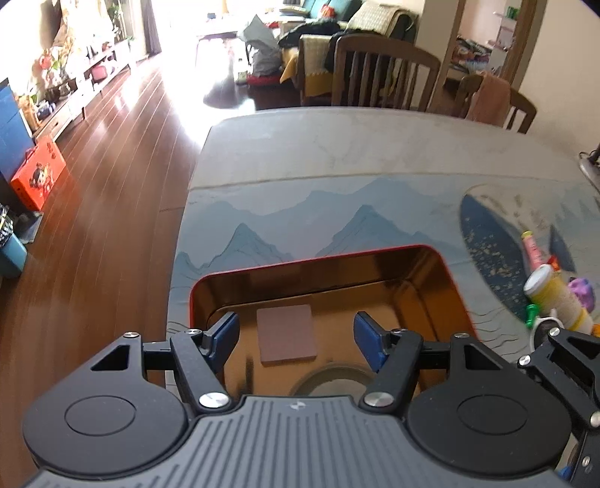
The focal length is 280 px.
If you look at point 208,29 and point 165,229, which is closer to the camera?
point 165,229

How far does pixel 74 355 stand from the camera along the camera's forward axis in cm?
82.4

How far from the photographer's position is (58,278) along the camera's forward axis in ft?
3.331

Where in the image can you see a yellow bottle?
(559, 297)

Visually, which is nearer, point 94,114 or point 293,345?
point 293,345

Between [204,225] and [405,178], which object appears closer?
[204,225]

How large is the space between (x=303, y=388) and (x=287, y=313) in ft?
0.199

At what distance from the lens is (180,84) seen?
232.0 cm

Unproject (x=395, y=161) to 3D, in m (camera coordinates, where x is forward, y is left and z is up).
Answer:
(0.365, -0.139, 0.126)

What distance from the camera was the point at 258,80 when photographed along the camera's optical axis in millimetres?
2017

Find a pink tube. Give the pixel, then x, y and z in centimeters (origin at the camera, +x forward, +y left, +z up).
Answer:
(536,252), at (26.9, -31.5, -0.2)

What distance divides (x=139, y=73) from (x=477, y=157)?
152.29 inches

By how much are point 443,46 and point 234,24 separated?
210.6 cm

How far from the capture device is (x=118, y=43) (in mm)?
2334

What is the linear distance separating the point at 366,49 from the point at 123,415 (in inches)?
47.80

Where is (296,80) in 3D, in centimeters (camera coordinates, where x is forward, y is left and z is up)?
(173.4, 0.5, 120.6)

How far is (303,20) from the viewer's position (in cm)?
180.7

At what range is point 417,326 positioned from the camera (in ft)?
0.719

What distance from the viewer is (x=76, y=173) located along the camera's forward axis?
1.469 meters
